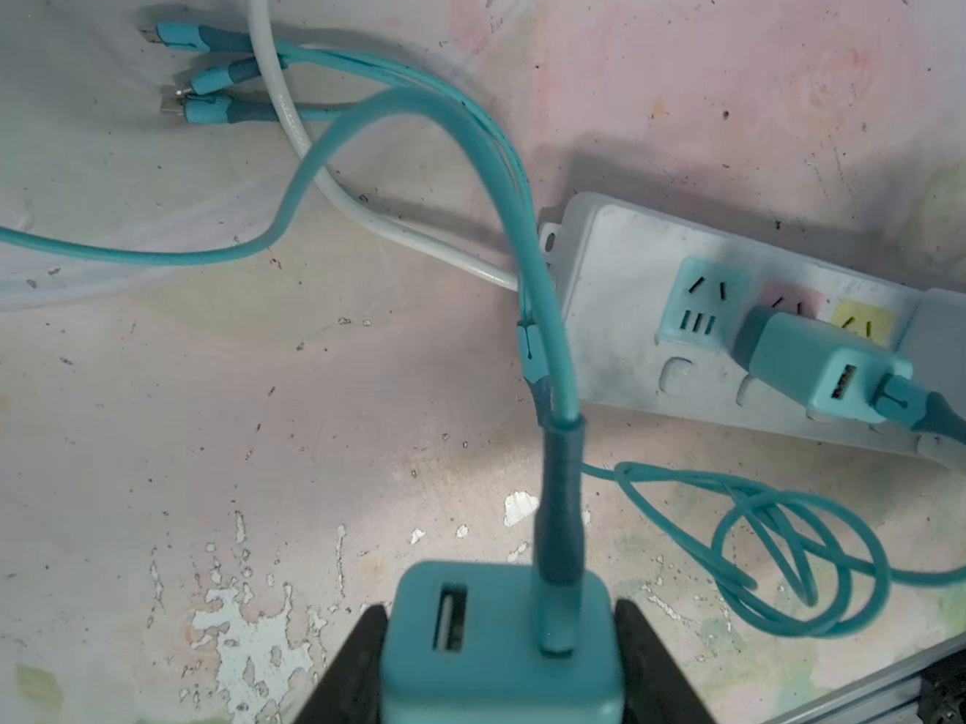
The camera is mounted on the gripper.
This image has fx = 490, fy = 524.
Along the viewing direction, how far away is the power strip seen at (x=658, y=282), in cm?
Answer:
19.5 cm
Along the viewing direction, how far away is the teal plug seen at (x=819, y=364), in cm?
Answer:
17.3 cm
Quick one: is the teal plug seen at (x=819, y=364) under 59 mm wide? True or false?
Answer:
True
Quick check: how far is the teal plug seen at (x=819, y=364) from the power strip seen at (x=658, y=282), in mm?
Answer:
62 mm
